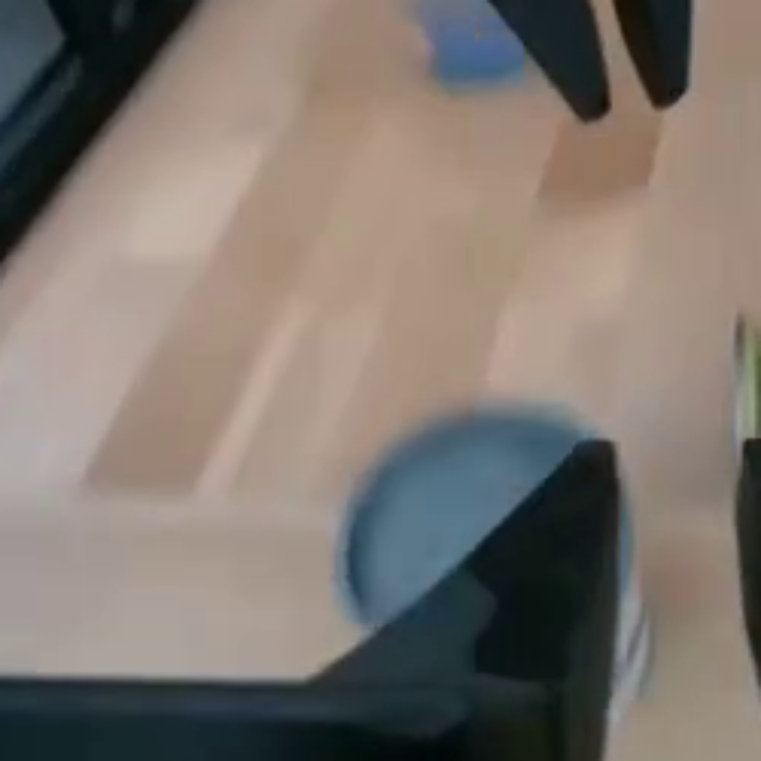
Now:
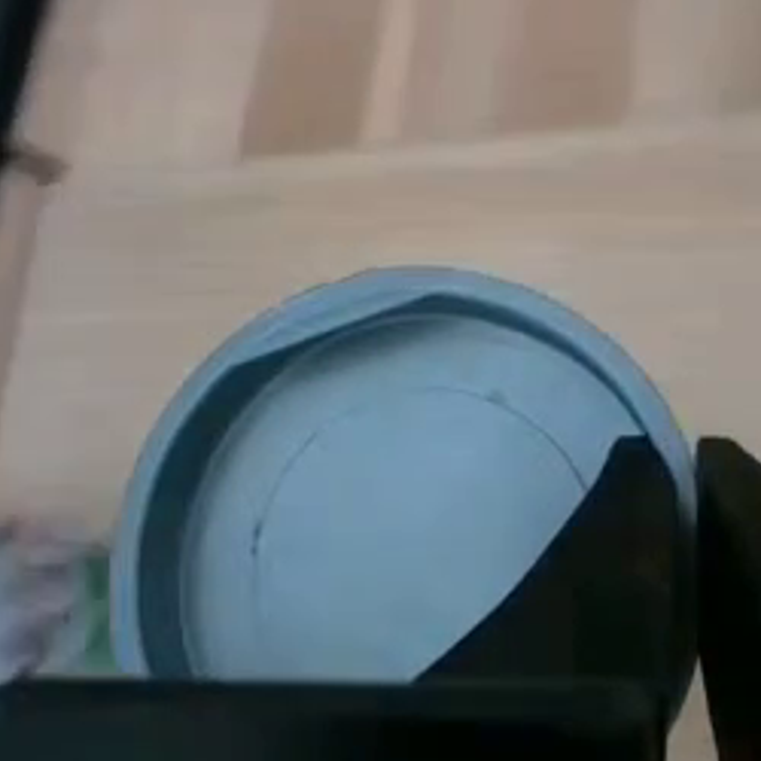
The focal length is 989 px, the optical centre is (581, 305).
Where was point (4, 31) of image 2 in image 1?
out of view
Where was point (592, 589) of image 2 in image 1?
on the gripper
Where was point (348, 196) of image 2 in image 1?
[143, 539]
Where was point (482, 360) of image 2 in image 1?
hidden
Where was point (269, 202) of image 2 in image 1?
[68, 536]
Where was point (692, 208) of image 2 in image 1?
hidden
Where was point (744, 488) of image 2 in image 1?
on the gripper
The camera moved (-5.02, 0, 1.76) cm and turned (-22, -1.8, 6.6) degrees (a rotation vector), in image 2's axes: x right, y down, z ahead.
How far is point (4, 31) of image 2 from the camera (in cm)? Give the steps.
Same point in image 1: out of view, so can't triangulate
Depth: about 37.5 cm
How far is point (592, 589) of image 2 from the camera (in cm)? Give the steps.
Same point in image 1: it moves with the camera, so can't triangulate
Depth: about 7.0 cm
